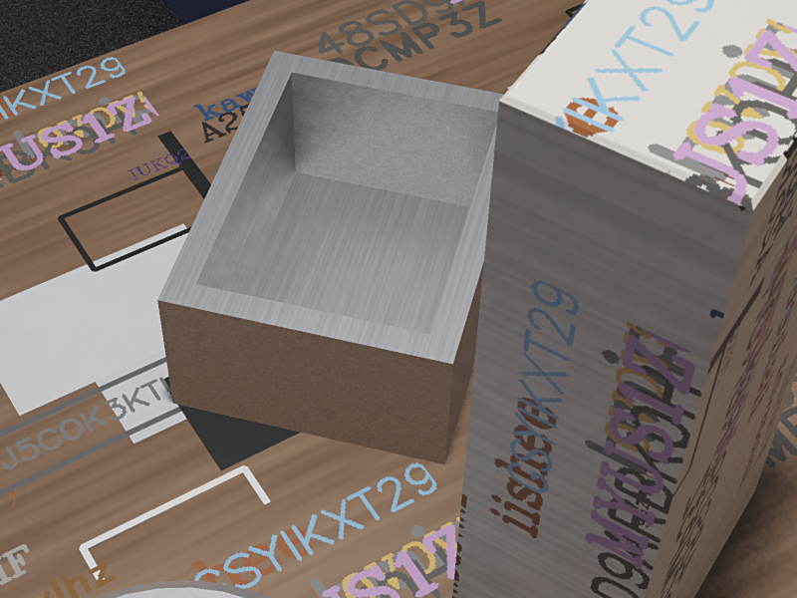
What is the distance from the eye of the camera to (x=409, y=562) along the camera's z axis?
1.217 feet

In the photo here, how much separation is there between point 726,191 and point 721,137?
0.010 m

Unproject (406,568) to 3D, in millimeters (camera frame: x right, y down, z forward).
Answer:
(2, 63, 370)

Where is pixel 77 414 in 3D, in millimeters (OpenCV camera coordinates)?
(-81, 29, 396)

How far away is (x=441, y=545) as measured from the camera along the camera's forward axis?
0.374 metres

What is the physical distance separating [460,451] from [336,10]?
0.171 meters

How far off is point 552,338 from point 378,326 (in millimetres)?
121

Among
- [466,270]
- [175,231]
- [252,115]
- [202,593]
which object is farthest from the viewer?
[175,231]

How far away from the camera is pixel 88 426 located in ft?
1.293

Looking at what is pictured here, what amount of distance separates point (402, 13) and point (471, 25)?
22 millimetres

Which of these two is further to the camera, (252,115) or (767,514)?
(252,115)

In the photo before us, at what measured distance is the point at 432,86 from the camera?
0.417 meters

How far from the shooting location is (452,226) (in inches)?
17.17

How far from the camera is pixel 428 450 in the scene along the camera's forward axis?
1.267ft

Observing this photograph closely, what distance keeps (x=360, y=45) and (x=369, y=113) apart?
71 mm

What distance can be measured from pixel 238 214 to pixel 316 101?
0.047 metres

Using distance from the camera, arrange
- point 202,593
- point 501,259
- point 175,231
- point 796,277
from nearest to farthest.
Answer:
point 501,259 → point 796,277 → point 202,593 → point 175,231

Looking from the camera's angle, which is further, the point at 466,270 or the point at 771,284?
the point at 466,270

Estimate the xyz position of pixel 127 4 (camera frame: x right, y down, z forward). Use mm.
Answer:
(-303, -329, 1766)

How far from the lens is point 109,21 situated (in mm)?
1747

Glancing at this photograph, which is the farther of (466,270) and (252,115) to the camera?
(252,115)

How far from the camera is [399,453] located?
1.280ft

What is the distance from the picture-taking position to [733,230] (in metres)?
0.210
